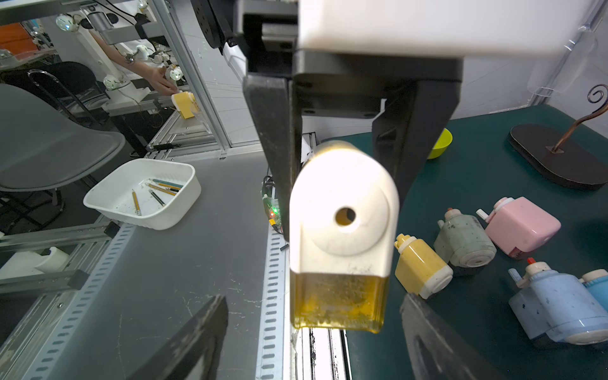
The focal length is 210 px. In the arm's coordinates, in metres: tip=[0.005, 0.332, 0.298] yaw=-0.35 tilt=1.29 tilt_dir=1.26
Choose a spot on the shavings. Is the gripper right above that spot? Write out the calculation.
Shavings: pixel (329, 286)
Where the gripper would land: (314, 310)
Error right in the picture ≈ 0.008 m
Error up in the picture ≈ 0.007 m
Picture right, in the arm's axes = (cos(yaw), sin(yaw)) = (cos(-0.35), sin(-0.35)) = (0.939, -0.343)
Picture up, in the arm's axes = (-sin(yaw), cos(yaw)) = (0.343, 0.939)
Move = error right × picture right + error up × picture up = 0.008 × (0.939, -0.343) + 0.007 × (0.343, 0.939) = (0.010, 0.004) m
New position = tip + move = (0.005, 0.332) + (0.010, 0.004) = (0.015, 0.336) m
Distance to move = √(0.010² + 0.004²) = 0.011 m
Lined up (within 0.02 m)? 0.011 < 0.02, so yes
